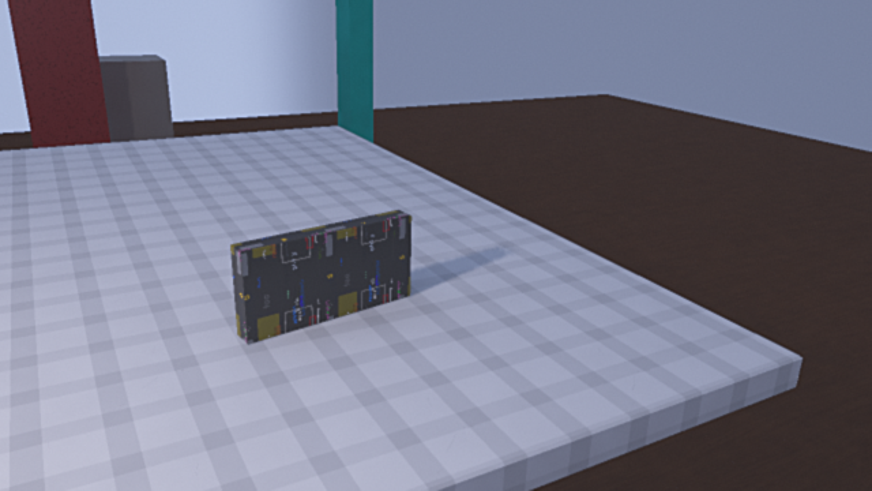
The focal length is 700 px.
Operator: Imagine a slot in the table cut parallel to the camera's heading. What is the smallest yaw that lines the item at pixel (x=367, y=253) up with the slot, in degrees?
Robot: 51
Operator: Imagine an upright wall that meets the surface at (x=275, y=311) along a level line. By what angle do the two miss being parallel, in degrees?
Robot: 0
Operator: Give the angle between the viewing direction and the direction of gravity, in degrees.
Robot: 69
